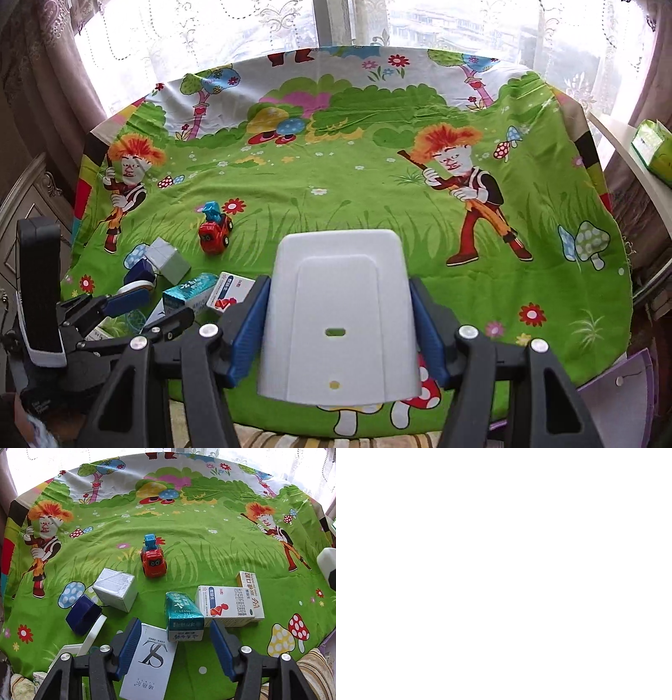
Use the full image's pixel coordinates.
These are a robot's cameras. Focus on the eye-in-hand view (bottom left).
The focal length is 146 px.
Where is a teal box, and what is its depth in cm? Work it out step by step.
Pixel: (183, 615)
Edge pixels: (166, 617), (203, 615)
Size in pixels = √((203 - 166)² + (617 - 615)²) = 37 px
Actual size ≈ 3.1 cm
Distance = focal length × actual size / size in pixels = 146 × 3.1 / 37 = 12.2 cm
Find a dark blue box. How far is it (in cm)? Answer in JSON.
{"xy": [82, 617], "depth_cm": 14.8}
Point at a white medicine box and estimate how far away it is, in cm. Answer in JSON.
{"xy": [227, 606], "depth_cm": 15.2}
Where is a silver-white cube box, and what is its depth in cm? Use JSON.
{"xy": [115, 589], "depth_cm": 15.5}
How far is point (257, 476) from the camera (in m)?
0.390
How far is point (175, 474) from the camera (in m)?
0.362
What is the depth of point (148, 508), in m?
0.332
